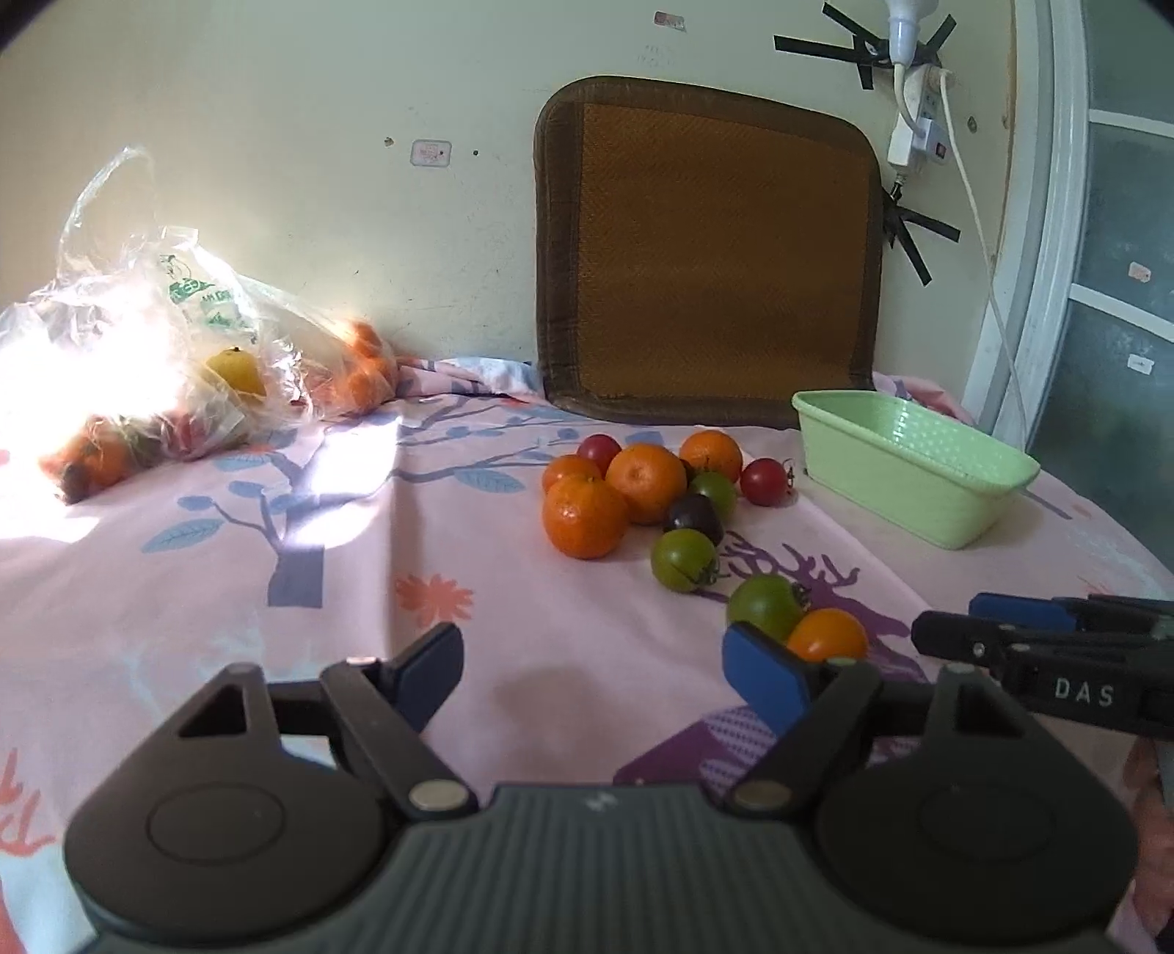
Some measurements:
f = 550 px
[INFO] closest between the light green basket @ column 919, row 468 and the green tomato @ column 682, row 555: The green tomato.
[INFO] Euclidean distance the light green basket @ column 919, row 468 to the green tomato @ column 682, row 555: 16.9 cm.
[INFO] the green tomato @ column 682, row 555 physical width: 2.8 cm.
